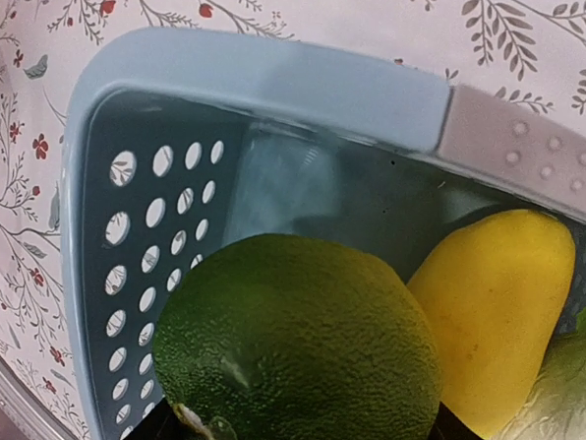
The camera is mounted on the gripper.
Operator: Compare the depth of the point at (325, 166) and the light-blue slotted basket located at (272, 80). Which is farther?
Options: the point at (325, 166) | the light-blue slotted basket located at (272, 80)
Robot: the point at (325, 166)
Operator: Compare the depth of the round green toy fruit located at (292, 345) and the point at (434, 68). Which is farther?
Options: the point at (434, 68) | the round green toy fruit located at (292, 345)
Robot: the point at (434, 68)
Operator: Compare the depth of the point at (495, 244) and the point at (192, 304). Which is farther?
Options: the point at (495, 244) | the point at (192, 304)
Robot: the point at (495, 244)
